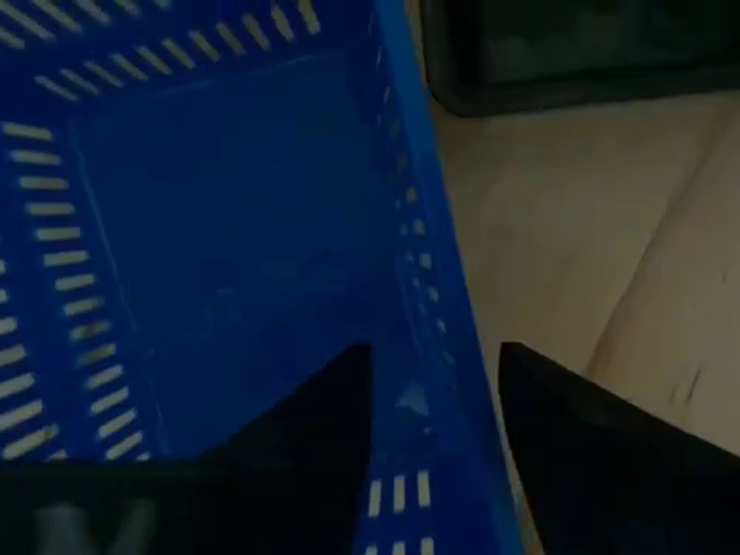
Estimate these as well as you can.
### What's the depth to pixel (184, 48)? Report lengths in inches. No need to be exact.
5

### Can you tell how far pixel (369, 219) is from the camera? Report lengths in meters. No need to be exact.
0.14

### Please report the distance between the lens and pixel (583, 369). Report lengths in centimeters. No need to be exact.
14

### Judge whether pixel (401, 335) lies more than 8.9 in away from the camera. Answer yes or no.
no

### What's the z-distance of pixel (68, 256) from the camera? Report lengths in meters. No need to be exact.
0.14

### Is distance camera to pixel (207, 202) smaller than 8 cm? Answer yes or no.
no

